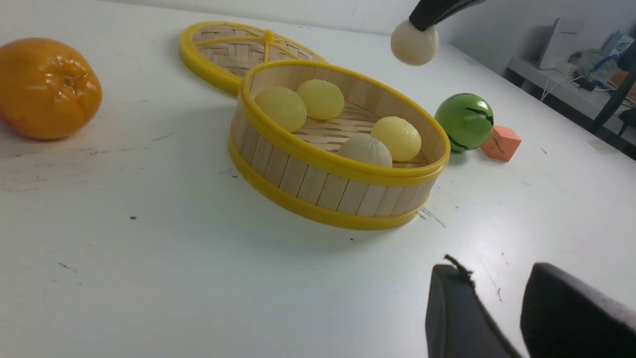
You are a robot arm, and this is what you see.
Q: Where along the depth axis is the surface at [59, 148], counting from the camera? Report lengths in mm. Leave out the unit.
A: 373
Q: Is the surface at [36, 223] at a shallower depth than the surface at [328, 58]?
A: yes
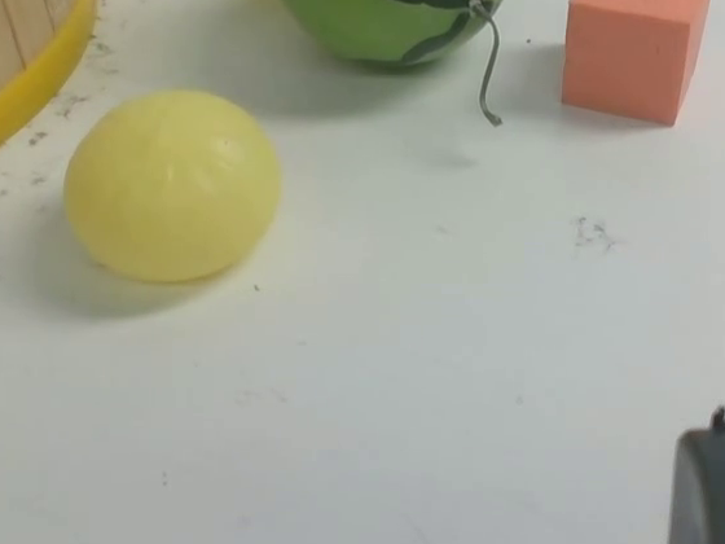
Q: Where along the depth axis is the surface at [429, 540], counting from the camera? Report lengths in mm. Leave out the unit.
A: 247
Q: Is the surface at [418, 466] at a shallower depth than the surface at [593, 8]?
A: yes
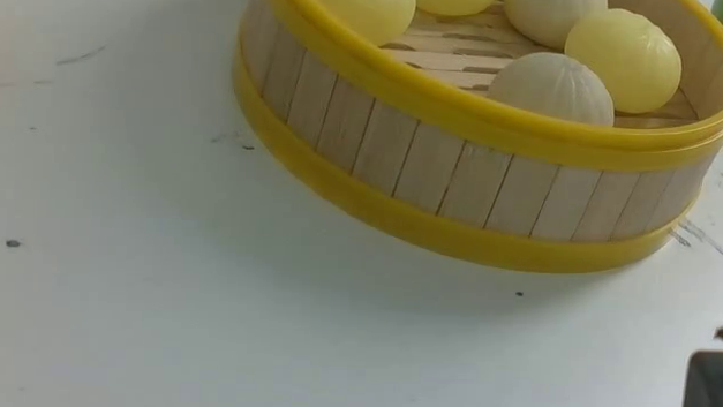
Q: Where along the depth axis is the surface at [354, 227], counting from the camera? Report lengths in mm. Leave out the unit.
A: 399
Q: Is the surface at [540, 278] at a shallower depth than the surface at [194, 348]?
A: no
